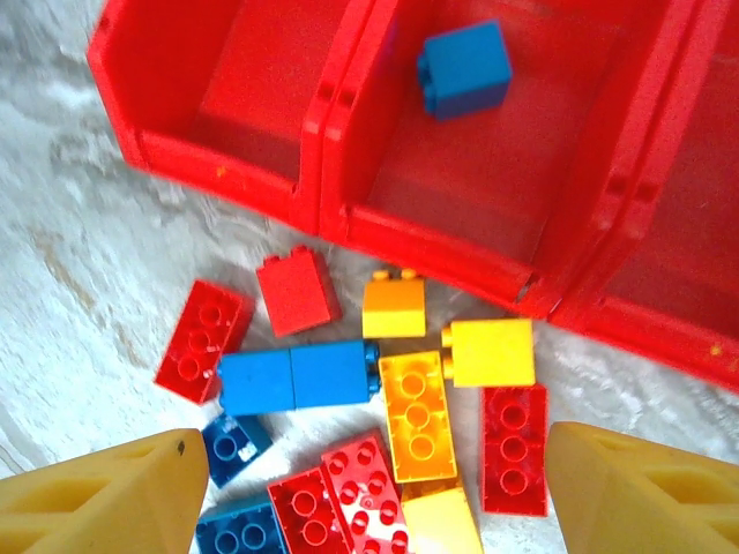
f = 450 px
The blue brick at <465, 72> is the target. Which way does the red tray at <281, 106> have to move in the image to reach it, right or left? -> Right
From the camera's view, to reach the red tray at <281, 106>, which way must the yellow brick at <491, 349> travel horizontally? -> Left
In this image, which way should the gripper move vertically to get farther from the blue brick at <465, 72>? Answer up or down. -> Down
